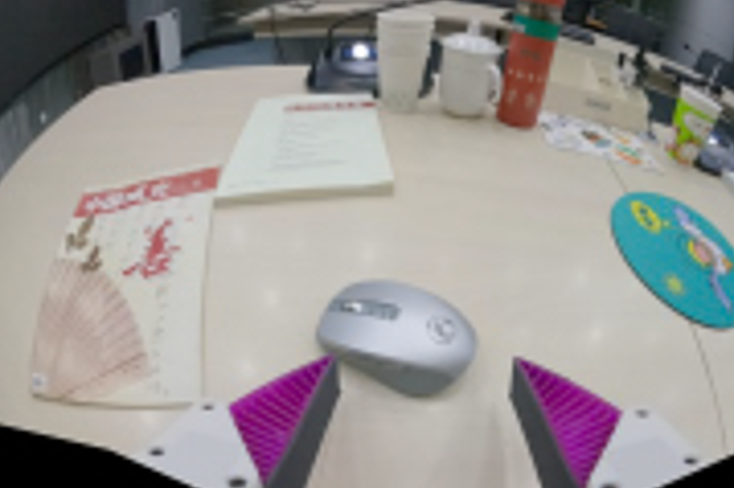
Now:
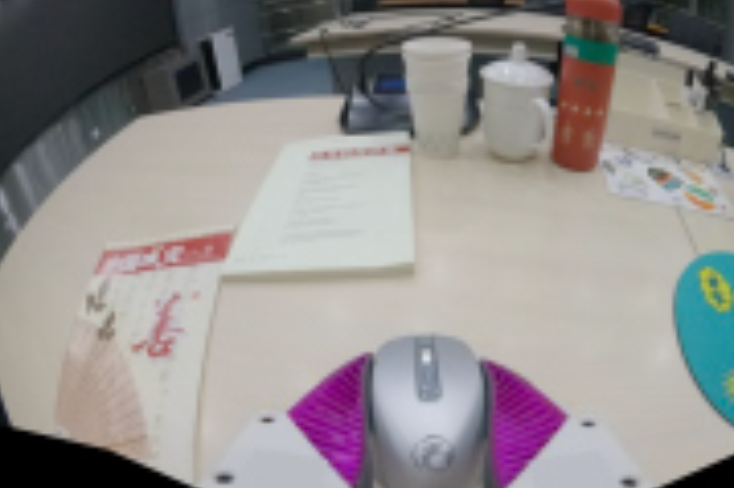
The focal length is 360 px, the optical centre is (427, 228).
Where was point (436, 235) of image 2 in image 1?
[407, 167]
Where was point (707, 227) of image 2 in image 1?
[635, 176]
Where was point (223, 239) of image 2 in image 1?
[211, 173]
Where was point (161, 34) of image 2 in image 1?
[110, 16]
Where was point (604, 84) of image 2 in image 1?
[546, 55]
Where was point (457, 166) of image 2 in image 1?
[416, 119]
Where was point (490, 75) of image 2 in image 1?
[448, 44]
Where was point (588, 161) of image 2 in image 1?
[529, 119]
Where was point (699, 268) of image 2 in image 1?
[629, 201]
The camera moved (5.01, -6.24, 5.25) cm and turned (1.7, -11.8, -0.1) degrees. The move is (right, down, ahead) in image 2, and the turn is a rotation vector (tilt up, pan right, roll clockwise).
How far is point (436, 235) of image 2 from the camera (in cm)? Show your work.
Match in image 1: (407, 167)
Lens distortion: small
Without the rotation = (407, 167) rotated by (-1.7, 11.8, 0.1) degrees = (482, 177)
Disparity in y = 177 - 235 = -58 px
Pixels from centre = 177 - 228 = -51 px
Depth = (focal length · move down - pixels from centre · move ahead) / disparity = (360 · (-6.24) - (-51) · 5.25) / (-58) = (-2246.4 - (-267.75)) / (-58) = -1978.65 / (-58) = 34.1 cm
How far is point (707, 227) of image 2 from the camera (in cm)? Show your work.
Match in image 1: (635, 176)
Lens distortion: too large to triangulate
Depth by eye ≈ 33.2 cm
